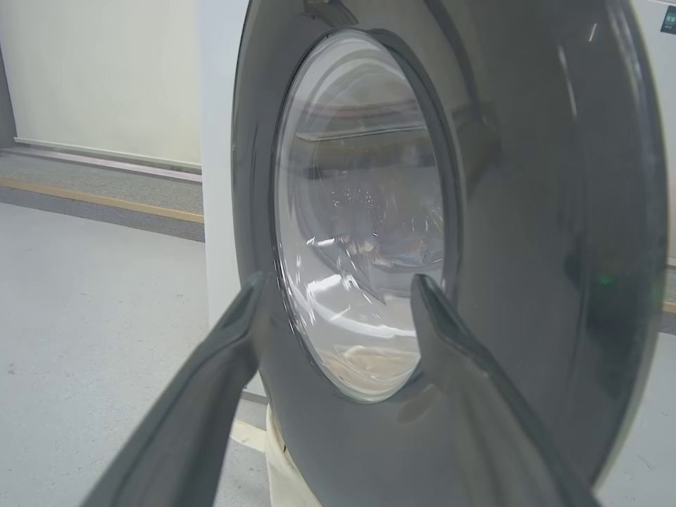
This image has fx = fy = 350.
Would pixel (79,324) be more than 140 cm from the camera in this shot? No.
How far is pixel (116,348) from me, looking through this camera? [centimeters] 81.2 cm.
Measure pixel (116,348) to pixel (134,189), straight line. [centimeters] 86.2 cm.
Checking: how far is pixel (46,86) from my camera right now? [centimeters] 141.8 cm.
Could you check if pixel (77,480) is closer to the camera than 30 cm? No.
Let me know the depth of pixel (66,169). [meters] 1.520 m.
